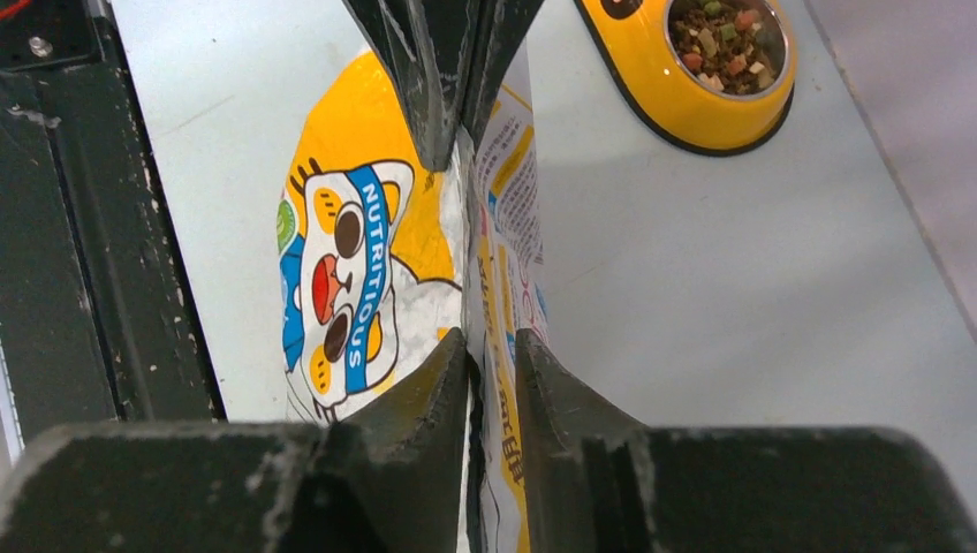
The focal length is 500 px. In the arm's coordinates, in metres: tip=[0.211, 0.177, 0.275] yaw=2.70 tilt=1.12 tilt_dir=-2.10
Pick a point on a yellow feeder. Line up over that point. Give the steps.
Yellow feeder: pixel (717, 123)
Spot straight below the gripper: (432, 372)
Error right in the image ≈ 0.271 m
Error up in the image ≈ 0.239 m
Image right, in the arm's axes = (cos(yaw), sin(yaw)) = (cos(2.70), sin(2.70)) = (-0.904, 0.427)
Image up, in the arm's axes = (-sin(yaw), cos(yaw)) = (-0.427, -0.904)
Move = error right × image right + error up × image up = 0.271 × (-0.904, 0.427) + 0.239 × (-0.427, -0.904) = (-0.347, -0.100) m
New position = tip + move = (0.211, 0.177) + (-0.347, -0.100) = (-0.136, 0.077) m
Distance to move = √((-0.347)² + (-0.100)²) = 0.361 m
Lined up before the move (within 0.02 m)? 0.361 ≥ 0.02, so no
